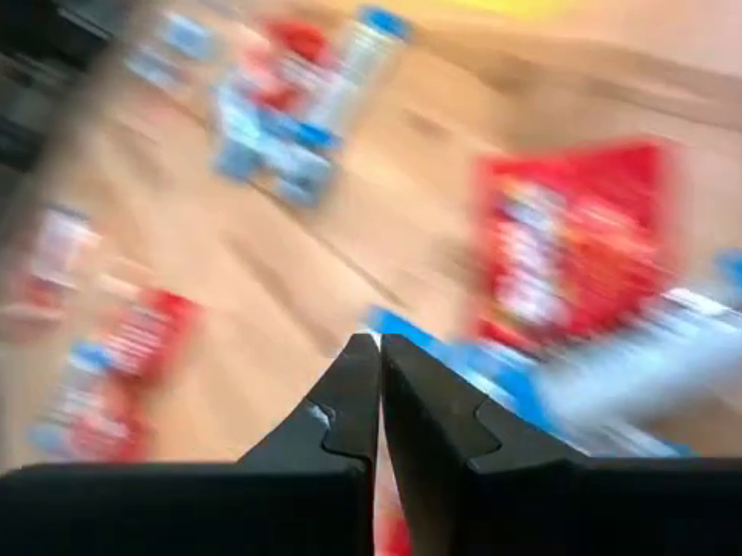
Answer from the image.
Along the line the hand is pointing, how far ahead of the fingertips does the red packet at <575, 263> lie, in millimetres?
For the fingertips to be even with the red packet at <575, 263>, the arm must advance 71mm.
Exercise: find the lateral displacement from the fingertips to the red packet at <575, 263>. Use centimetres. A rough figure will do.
The lateral shift required before the jaws line up with the red packet at <575, 263> is 7cm to the right.
